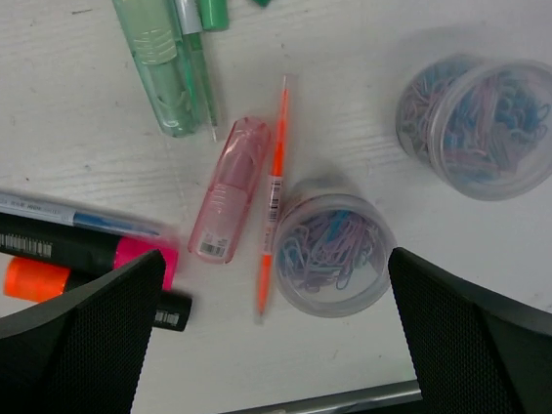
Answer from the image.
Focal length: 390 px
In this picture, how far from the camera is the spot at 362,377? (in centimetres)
approx. 27.6 centimetres
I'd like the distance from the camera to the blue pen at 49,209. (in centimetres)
approx. 21.0 centimetres
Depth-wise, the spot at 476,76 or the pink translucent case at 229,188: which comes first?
the spot at 476,76
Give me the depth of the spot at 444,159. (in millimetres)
approx. 162 millimetres
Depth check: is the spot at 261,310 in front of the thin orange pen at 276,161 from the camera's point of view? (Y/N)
N
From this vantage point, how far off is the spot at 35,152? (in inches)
approx. 8.0 inches
